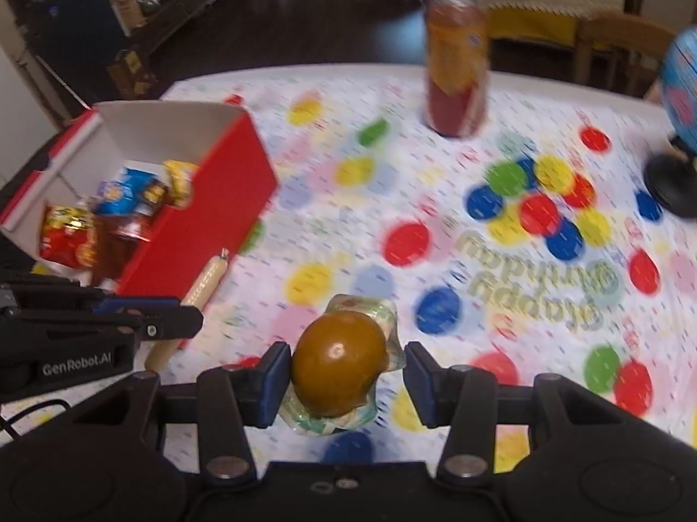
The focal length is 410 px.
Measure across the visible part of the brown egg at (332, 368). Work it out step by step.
Actual size ≈ 4.1 cm
Opposite edges: (308, 410), (365, 315)
Apparent size = √((365 − 308)² + (410 − 315)²) = 111 px
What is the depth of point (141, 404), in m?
0.074
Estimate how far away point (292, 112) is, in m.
0.513
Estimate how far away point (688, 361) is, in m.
0.255
